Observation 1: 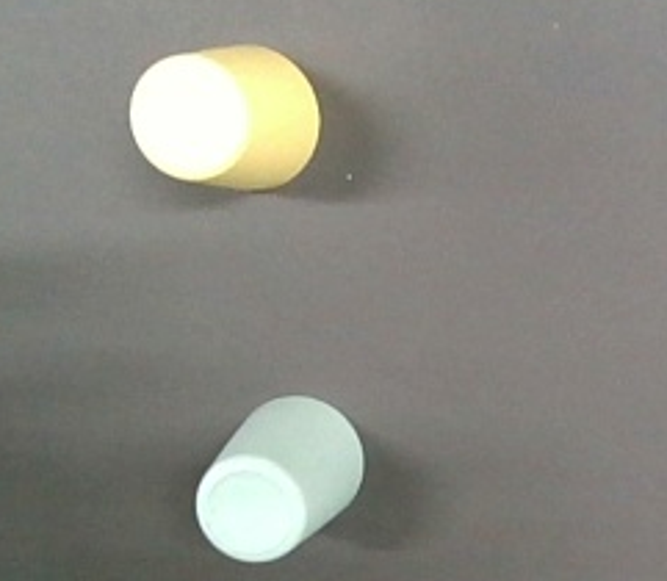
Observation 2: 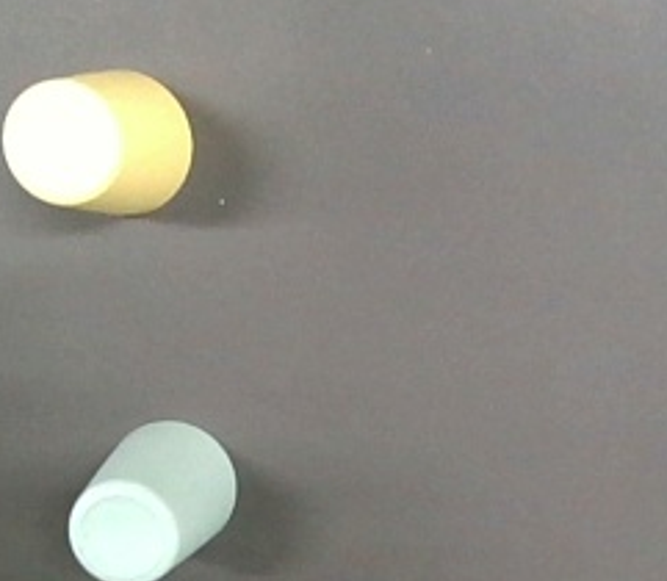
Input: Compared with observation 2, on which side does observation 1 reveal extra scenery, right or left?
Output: Left
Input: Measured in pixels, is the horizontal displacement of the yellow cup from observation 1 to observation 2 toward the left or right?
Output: Left
